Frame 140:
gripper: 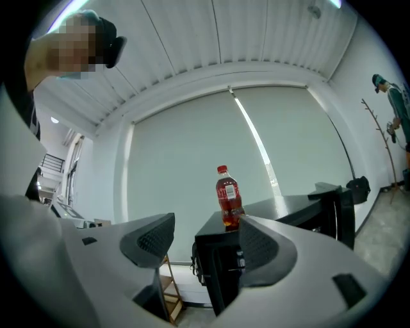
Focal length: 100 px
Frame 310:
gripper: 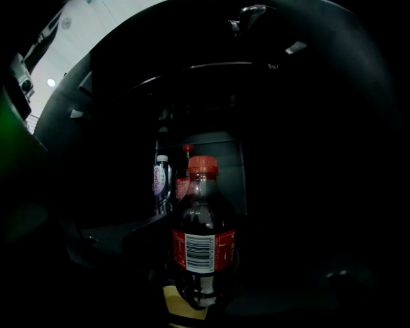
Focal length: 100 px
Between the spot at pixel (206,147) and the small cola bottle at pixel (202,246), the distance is 275 mm.
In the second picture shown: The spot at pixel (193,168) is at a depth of 82 mm.
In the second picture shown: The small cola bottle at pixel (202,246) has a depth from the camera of 55 mm.
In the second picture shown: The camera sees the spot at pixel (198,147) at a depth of 311 mm.
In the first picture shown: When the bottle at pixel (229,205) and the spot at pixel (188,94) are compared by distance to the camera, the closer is the bottle at pixel (229,205).
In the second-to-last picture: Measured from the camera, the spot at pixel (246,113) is 1119 mm away.
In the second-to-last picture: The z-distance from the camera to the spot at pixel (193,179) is 991 mm.
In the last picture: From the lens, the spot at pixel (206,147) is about 305 mm away.
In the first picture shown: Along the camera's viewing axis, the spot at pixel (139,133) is 1378 mm out.
